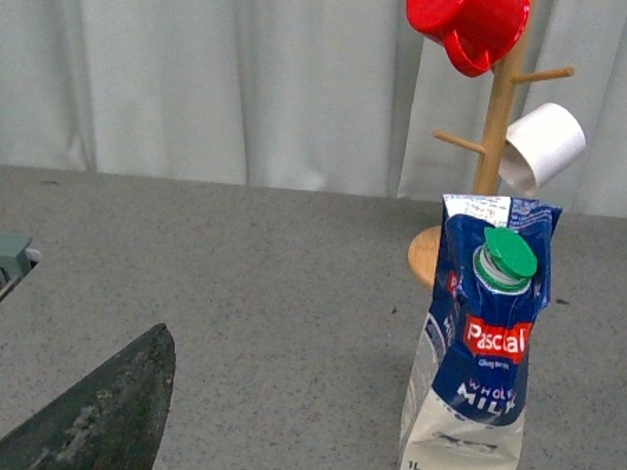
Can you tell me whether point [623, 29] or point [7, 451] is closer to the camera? point [7, 451]
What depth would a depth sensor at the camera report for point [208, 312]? 21 inches
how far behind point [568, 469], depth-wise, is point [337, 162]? 13 inches
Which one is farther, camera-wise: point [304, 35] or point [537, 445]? point [304, 35]
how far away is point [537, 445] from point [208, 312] 12 inches
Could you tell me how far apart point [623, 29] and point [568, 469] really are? 18 inches
